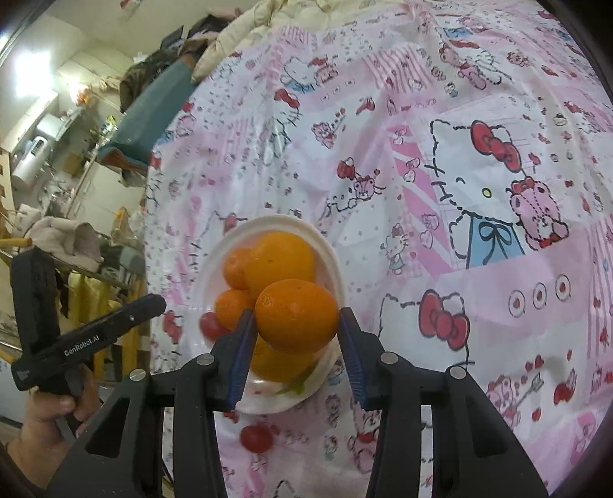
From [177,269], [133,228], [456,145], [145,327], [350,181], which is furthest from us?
[133,228]

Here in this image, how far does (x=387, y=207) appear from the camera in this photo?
7.39 inches

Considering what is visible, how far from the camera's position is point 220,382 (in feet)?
0.219

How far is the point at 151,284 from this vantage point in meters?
0.414

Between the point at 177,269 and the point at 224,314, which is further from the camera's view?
the point at 177,269

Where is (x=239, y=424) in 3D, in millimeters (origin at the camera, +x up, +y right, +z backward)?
(-182, -62, -202)

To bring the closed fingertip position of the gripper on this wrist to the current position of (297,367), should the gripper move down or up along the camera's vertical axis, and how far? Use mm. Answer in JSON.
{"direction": "down", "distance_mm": 48}

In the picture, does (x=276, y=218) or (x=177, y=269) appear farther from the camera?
(x=177, y=269)

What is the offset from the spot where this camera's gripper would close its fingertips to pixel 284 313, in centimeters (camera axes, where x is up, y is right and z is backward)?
(1.0, -0.7, 2.3)

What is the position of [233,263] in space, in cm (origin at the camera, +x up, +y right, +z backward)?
(-0.8, -6.6, -23.9)

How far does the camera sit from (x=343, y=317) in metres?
0.108

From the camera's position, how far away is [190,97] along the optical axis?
41.1 cm

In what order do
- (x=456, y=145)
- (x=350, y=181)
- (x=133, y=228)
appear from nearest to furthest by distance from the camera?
(x=456, y=145), (x=350, y=181), (x=133, y=228)

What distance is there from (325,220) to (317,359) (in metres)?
0.126

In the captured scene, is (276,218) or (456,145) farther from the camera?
(276,218)

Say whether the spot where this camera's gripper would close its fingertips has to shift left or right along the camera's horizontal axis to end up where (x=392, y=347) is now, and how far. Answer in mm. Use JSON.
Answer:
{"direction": "right", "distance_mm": 64}

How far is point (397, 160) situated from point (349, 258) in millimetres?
101

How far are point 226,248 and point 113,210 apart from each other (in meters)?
2.460

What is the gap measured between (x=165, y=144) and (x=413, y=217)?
0.468 m

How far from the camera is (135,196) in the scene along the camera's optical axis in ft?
6.942

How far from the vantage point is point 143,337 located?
4.048 ft

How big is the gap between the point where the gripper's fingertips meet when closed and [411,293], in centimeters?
8.1

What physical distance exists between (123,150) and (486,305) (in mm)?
597

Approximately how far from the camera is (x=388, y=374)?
0.068 metres

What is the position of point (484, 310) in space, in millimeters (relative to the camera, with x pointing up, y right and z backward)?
(-38, 130, -122)

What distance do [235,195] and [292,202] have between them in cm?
10.8

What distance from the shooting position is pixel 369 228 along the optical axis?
0.197m
